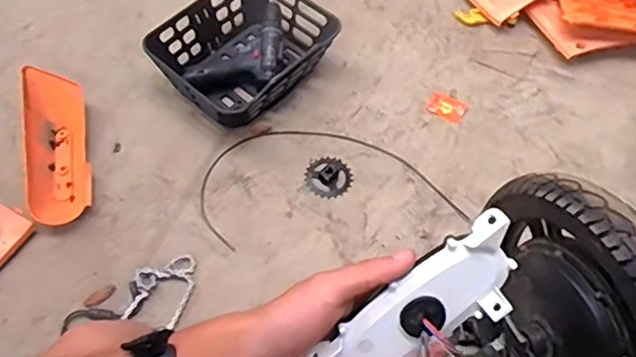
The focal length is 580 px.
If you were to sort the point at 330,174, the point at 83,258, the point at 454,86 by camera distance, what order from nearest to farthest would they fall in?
the point at 83,258
the point at 330,174
the point at 454,86

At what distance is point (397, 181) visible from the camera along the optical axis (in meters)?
1.07

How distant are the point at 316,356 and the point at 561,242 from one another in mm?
441

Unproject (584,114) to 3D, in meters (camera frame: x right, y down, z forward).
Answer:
(0.536, -0.130, 1.191)

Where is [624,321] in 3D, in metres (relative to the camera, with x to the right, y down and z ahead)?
(0.324, 0.151, 0.633)

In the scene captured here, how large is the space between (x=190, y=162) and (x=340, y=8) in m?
0.52

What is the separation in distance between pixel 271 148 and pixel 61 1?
622 millimetres

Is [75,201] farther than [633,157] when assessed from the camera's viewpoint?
No

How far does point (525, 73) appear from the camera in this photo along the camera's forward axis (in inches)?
48.78

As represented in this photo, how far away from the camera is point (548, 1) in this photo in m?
1.27

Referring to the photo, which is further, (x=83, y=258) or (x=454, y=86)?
(x=454, y=86)

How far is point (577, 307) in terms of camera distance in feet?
2.30

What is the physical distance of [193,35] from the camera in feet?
3.81

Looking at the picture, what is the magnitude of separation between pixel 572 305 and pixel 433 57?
0.68 m

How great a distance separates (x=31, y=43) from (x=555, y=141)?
1.09 meters

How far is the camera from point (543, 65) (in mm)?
1248

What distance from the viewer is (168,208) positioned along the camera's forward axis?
3.371ft

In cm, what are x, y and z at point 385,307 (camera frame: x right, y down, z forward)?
(4.3, 8.3, 37.4)

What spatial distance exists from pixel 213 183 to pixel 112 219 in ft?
0.62

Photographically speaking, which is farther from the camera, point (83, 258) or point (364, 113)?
point (364, 113)

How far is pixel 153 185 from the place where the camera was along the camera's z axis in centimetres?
104.9

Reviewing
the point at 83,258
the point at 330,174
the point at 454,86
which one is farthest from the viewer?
the point at 454,86

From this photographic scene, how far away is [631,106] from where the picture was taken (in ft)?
3.96
